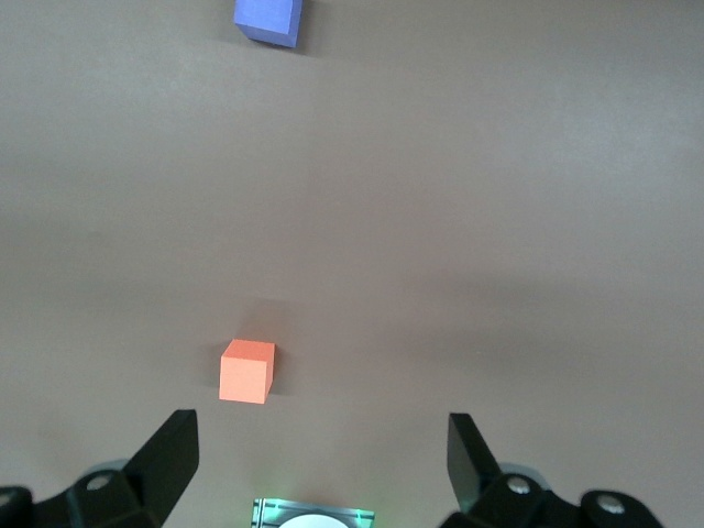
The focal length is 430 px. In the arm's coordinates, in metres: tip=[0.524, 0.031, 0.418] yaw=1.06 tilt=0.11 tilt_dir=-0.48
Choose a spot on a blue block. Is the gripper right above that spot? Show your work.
Blue block: pixel (267, 21)
Going straight down, the gripper lands at: (342, 239)
Gap right in the picture ≈ -0.074 m
Gap up in the picture ≈ 0.250 m
Picture right, in the arm's axes = (cos(yaw), sin(yaw)) = (cos(1.06), sin(1.06)) = (0.489, 0.872)
Picture up, in the arm's axes = (-sin(yaw), cos(yaw)) = (-0.872, 0.489)
Move = gap right · picture right + gap up · picture up = -0.074 · (0.489, 0.872) + 0.250 · (-0.872, 0.489) = (-0.254, 0.058) m
Goal = tip + move = (0.524, 0.031) + (-0.254, 0.058) = (0.270, 0.089) m
Distance to move = √((-0.254)² + 0.058²) = 0.261 m
Lined up (within 0.02 m)? 0.261 ≥ 0.02, so no
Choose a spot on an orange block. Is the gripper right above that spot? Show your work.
Orange block: pixel (248, 360)
Going straight down, the gripper lands at: (342, 239)
Gap right in the picture ≈ -0.126 m
Gap up in the picture ≈ -0.149 m
Picture right, in the arm's axes = (cos(yaw), sin(yaw)) = (cos(1.06), sin(1.06)) = (0.489, 0.872)
Picture up, in the arm's axes = (-sin(yaw), cos(yaw)) = (-0.872, 0.489)
Move = gap right · picture right + gap up · picture up = -0.126 · (0.489, 0.872) + (-0.149) · (-0.872, 0.489) = (0.068, -0.183) m
Goal = tip + move = (0.524, 0.031) + (0.068, -0.183) = (0.592, -0.152) m
Distance to move = √(0.068² + (-0.183)²) = 0.195 m
Lined up (within 0.02 m)? 0.195 ≥ 0.02, so no
